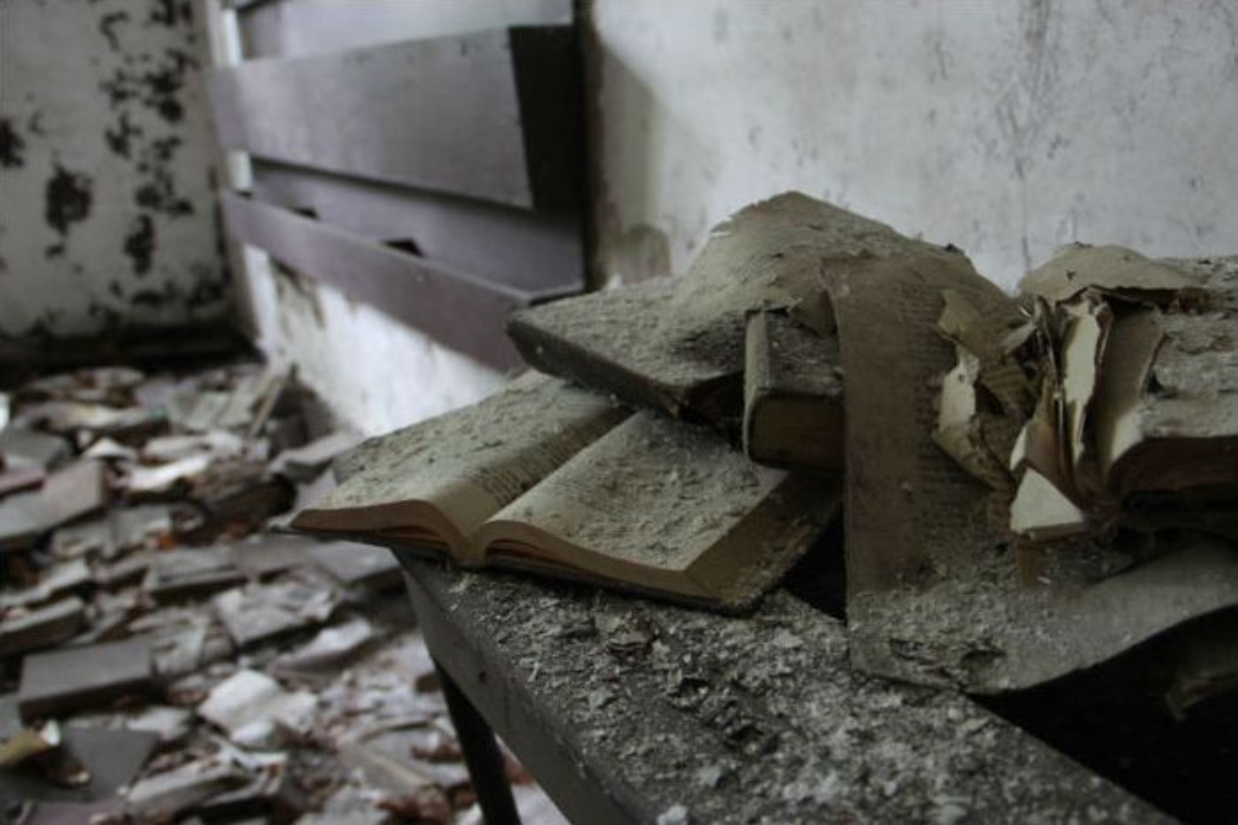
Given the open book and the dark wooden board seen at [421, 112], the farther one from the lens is the dark wooden board.
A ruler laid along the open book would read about 0.9ft.
